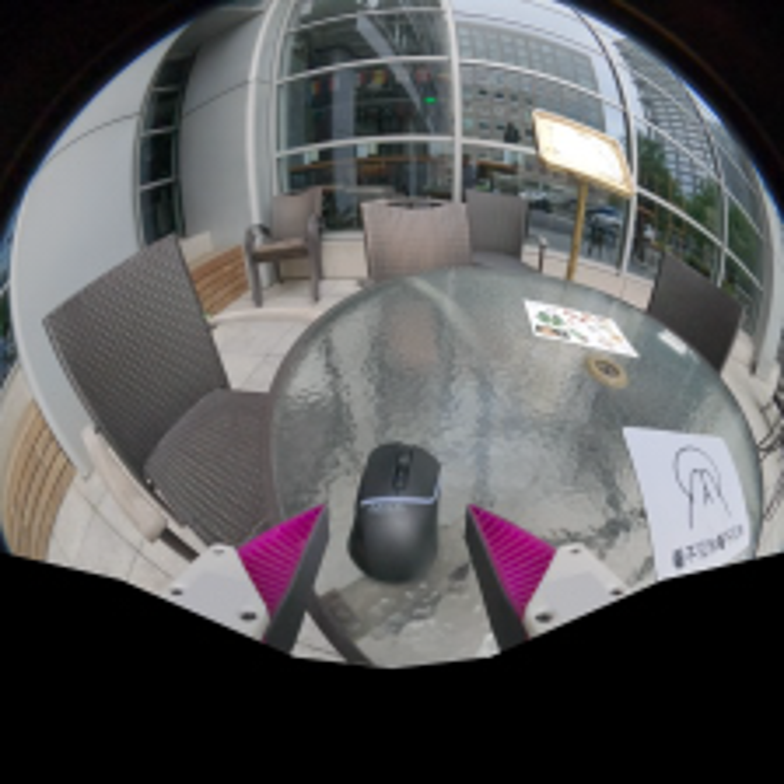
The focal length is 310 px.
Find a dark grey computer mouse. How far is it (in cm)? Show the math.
Position in the image: (397, 512)
Edge pixels: (353, 509), (434, 515)
Size in the image = √((434 − 353)² + (515 − 509)²) = 81 px
Physical size ≈ 5.5 cm
Distance from the camera = focal length × physical size ÷ size in the image = 310 × 5.5 ÷ 81 = 21.0 cm
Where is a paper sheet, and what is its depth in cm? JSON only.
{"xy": [579, 323], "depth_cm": 49.1}
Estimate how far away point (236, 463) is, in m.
0.676
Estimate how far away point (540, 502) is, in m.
0.229
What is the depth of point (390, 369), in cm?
38.3
